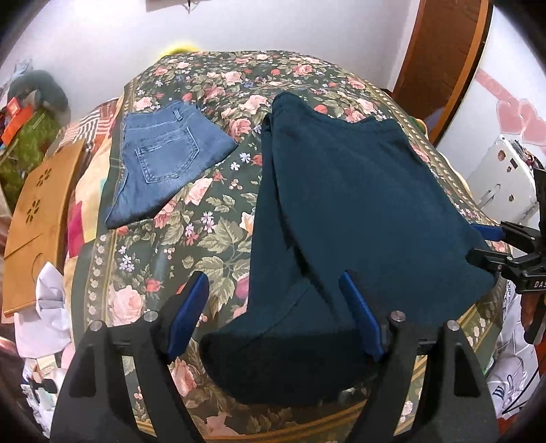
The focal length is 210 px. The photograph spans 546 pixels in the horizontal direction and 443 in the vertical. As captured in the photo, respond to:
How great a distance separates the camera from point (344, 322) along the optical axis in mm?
121

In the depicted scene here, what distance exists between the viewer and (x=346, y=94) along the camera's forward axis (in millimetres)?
399

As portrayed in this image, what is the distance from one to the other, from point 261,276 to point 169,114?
44.4 cm

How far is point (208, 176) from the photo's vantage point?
0.258 m

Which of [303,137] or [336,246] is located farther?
[303,137]

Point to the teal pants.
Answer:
[358,191]

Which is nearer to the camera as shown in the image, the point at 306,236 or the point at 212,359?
the point at 212,359

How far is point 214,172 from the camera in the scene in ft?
0.847

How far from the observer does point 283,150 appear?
0.657 feet

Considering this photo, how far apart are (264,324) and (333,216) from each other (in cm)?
10.1

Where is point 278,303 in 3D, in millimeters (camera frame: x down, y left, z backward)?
(56, -3, -133)

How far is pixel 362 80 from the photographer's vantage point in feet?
1.550

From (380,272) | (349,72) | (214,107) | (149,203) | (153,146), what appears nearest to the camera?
(380,272)

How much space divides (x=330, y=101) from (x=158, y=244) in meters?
0.391

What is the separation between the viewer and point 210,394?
0.340ft

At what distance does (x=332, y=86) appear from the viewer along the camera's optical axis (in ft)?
1.427

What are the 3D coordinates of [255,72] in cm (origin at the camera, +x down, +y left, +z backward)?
(-42.2, 5.2, -48.9)

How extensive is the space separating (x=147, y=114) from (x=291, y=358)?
1.756 feet

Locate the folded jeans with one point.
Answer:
(164, 160)
